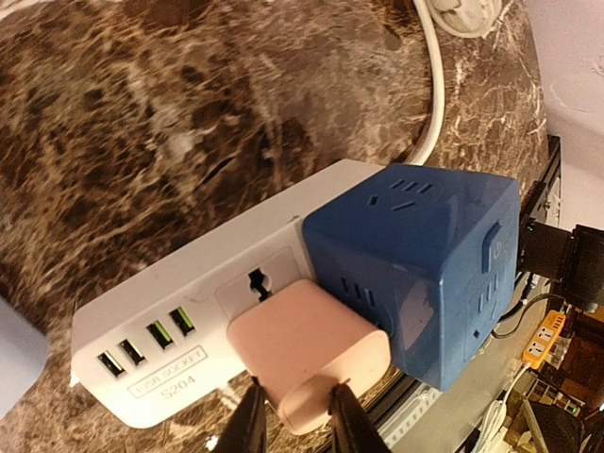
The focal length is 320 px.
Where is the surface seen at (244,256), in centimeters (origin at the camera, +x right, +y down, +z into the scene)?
(-1.7, 1.0, 11.0)

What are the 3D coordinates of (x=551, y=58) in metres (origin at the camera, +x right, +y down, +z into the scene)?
(0.375, -0.246, 0.322)

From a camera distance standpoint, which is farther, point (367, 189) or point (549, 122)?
point (549, 122)

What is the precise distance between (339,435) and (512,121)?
0.332 meters

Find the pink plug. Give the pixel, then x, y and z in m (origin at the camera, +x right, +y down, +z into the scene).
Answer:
(307, 362), at (0.004, 0.039, 0.088)

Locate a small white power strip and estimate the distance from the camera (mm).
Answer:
(179, 316), 106 mm

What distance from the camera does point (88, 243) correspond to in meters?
0.108

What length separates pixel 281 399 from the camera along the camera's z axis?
8.2 cm

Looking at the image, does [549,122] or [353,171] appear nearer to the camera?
[353,171]

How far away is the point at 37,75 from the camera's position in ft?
0.269

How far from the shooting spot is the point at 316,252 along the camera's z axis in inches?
4.39

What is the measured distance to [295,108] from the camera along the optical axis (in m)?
0.142

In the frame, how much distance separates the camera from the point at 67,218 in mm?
102

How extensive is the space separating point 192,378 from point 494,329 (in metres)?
0.417

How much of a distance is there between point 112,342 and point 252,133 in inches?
3.89

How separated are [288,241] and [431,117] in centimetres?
14.4

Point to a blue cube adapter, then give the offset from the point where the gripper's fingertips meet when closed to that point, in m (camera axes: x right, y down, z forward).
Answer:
(415,269), offset (0.028, -0.044, -0.016)

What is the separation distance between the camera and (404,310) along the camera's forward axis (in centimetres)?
8.7

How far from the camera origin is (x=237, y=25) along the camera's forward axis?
11.7 centimetres
